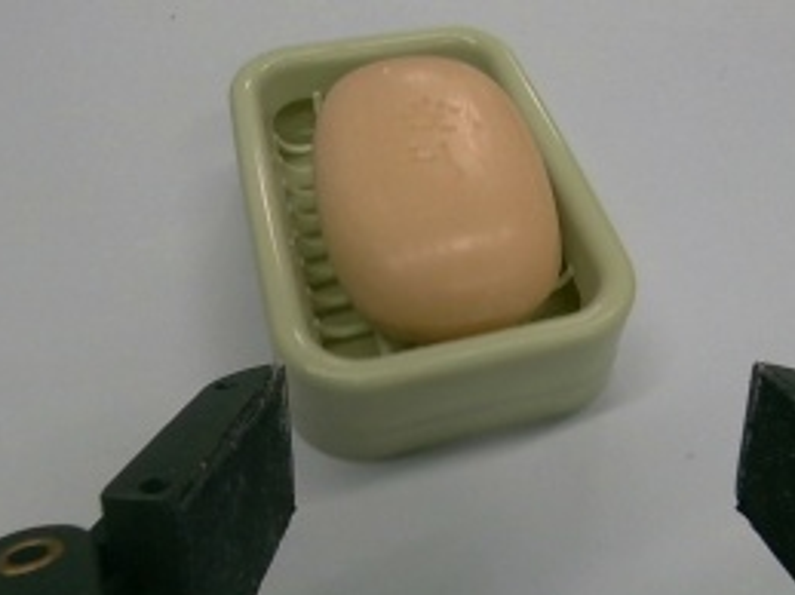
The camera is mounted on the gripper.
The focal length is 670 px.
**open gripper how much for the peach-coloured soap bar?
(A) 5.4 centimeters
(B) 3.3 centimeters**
A

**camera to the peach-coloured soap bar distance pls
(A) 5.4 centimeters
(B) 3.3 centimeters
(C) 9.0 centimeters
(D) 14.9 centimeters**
D

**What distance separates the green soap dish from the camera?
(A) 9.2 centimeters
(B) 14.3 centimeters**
B

